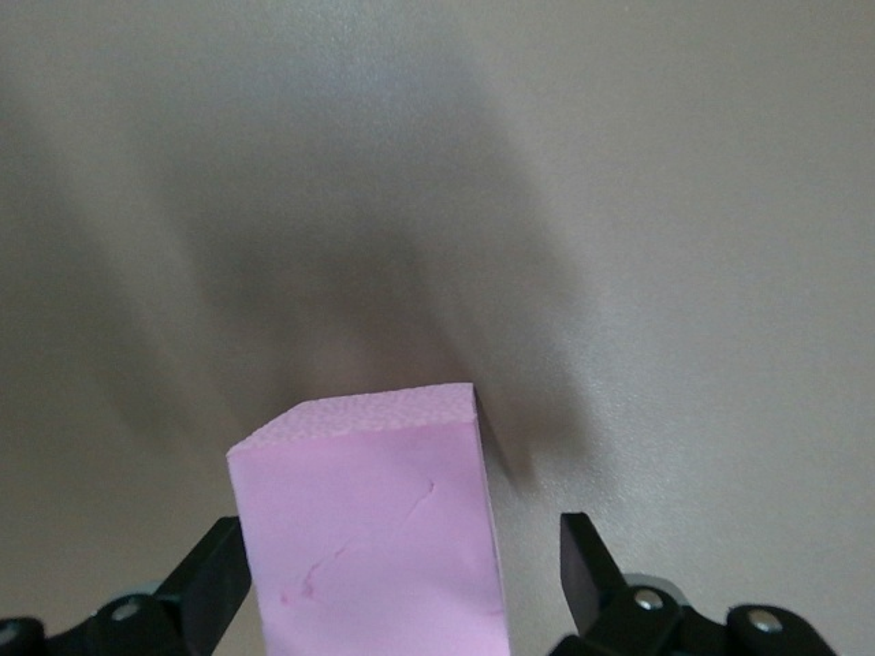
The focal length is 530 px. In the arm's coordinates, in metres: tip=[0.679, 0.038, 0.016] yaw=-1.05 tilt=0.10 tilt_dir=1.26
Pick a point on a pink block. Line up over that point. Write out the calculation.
Pink block: pixel (362, 499)
Going straight down, the gripper lands at: (405, 522)
Error right in the picture: about -0.005 m
Error up in the picture: about 0.021 m
Picture right, in the arm's axes = (cos(yaw), sin(yaw)) = (cos(-1.05), sin(-1.05)) = (0.498, -0.867)
Picture up, in the arm's axes = (-sin(yaw), cos(yaw)) = (0.867, 0.498)
Move = error right * picture right + error up * picture up = -0.005 * (0.498, -0.867) + 0.021 * (0.867, 0.498) = (0.016, 0.015) m
Target = tip + move = (0.679, 0.038) + (0.016, 0.015) = (0.695, 0.053) m
Length of the move = sqrt(0.016^2 + 0.015^2) = 0.022 m
Lined up before the move (within 0.02 m)? 0.022 >= 0.02, so no
